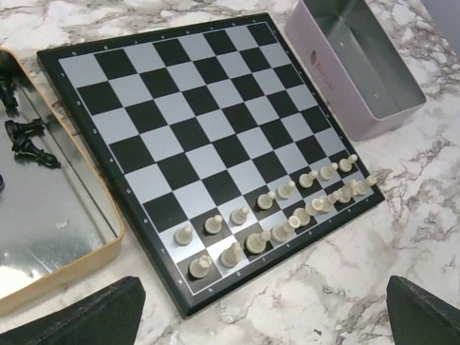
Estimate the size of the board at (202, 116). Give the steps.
True span ~ 28.1 cm
Opposite edges: (154, 32), (284, 259)
Span in the image = sqrt((284 - 154)**2 + (259 - 32)**2) = 262 px
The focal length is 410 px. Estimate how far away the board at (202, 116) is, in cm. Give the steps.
Distance = focal length * true span / span in the image = 410 * 28.1 / 262 = 44.0 cm
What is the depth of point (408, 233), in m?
0.525
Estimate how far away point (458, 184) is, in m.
0.599
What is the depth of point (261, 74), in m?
0.484
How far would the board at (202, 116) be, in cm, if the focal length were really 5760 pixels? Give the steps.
Distance = focal length * true span / span in the image = 5760 * 28.1 / 262 = 617.8 cm
